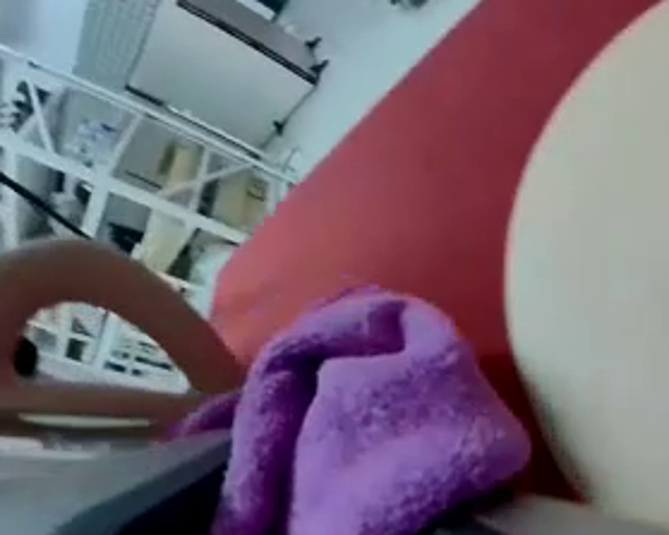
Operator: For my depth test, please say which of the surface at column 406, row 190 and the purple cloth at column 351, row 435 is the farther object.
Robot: The surface at column 406, row 190.
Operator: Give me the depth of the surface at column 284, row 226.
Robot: Roughly 282 mm.
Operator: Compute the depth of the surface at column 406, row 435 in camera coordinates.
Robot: Roughly 73 mm.
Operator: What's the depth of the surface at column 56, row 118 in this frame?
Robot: Roughly 1366 mm.
